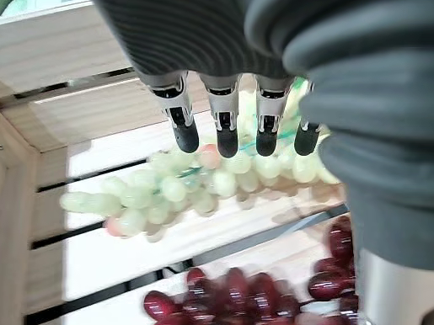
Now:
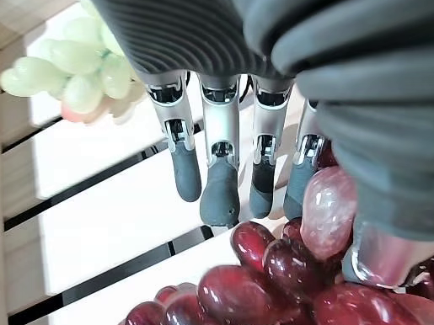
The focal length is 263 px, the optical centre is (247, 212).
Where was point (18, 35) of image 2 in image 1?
[63, 146]
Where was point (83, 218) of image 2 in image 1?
[108, 324]
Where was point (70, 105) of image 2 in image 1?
[119, 226]
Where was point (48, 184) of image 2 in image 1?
[76, 287]
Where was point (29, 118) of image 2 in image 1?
[65, 222]
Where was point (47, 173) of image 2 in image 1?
[77, 276]
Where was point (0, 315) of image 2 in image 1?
out of view
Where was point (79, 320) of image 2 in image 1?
out of view
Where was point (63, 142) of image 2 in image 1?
[97, 250]
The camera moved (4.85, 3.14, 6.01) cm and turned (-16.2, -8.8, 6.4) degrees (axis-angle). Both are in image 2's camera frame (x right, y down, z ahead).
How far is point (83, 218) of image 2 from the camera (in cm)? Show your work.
Same point in image 1: (108, 324)
Lens distortion: small
Without the rotation = (108, 324) rotated by (16.2, 8.8, -6.4) degrees = (172, 250)
Disparity in x = 172 - 83 = 89 px
Pixels from centre = 172 - 247 = -75 px
Depth = (focal length × move right - pixels from centre × move ahead) / disparity = (263 × 4.85 - (-75) × 6.01) / 89 = (1275.55 - (-450.75)) / 89 = 1726.3 / 89 = 19.4 cm
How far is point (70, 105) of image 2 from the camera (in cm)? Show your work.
Same point in image 1: (119, 226)
Lens distortion: small
Without the rotation = (119, 226) rotated by (16.2, 8.8, -6.4) degrees = (162, 164)
Disparity in x = 162 - 70 = 92 px
Pixels from centre = 162 - 247 = -85 px
Depth = (focal length × move right - pixels from centre × move ahead) / disparity = (263 × 4.85 - (-85) × 6.01) / 92 = (1275.55 - (-510.85)) / 92 = 1786.4 / 92 = 19.4 cm
